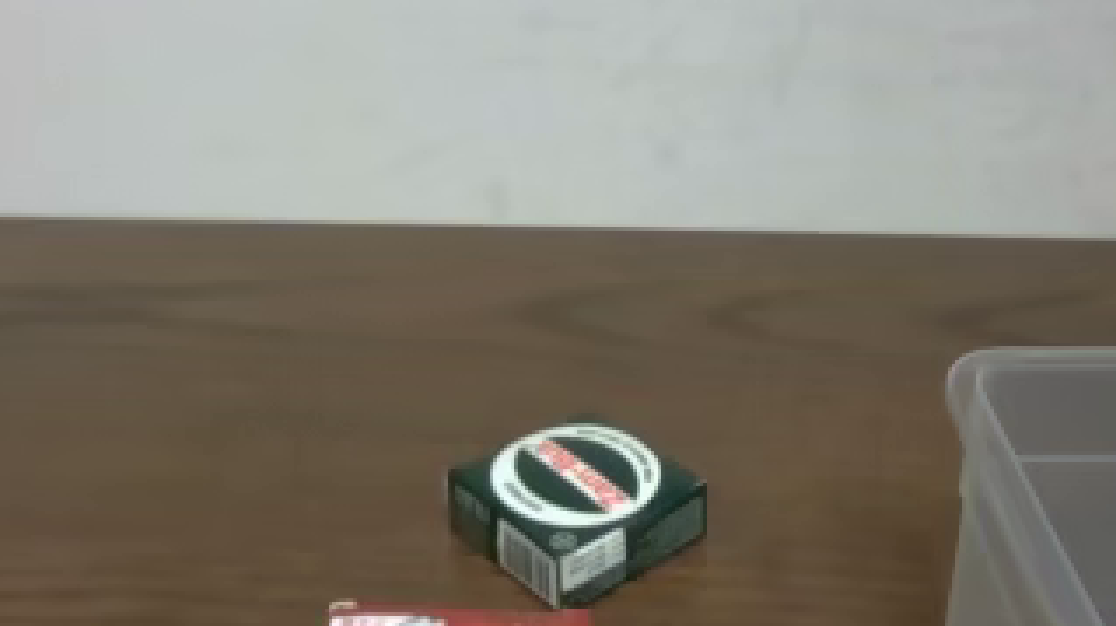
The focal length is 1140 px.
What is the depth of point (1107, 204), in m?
0.627
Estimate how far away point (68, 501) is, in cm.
39.4
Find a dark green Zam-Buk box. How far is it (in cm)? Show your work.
Position in the image: (571, 505)
Endpoints: (484, 552), (674, 463)
Apparent size = √((674 - 484)² + (552 - 463)²) = 210 px
Real size ≈ 6.9 cm
Distance from the camera = focal length × real size / apparent size = 1140 × 6.9 / 210 = 37.5 cm
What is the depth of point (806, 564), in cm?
38.6
